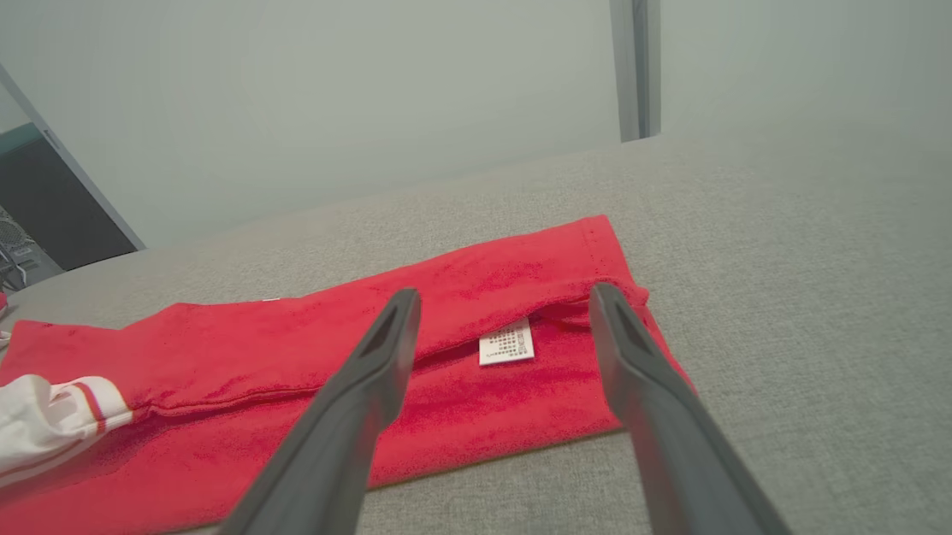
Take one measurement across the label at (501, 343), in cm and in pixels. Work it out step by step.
Actual size ≈ 2.5 cm
Edges: (479, 347), (531, 338)
Size in pixels = √((531 - 479)² + (347 - 338)²) = 53 px
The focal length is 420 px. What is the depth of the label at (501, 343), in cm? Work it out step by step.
Depth = focal length × actual size / size in pixels = 420 × 2.5 / 53 = 19.8 cm
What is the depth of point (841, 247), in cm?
22.5
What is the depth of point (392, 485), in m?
0.175
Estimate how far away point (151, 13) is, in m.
0.595
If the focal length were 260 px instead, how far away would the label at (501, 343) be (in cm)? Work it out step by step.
Depth = focal length × actual size / size in pixels = 260 × 2.5 / 53 = 12.3 cm
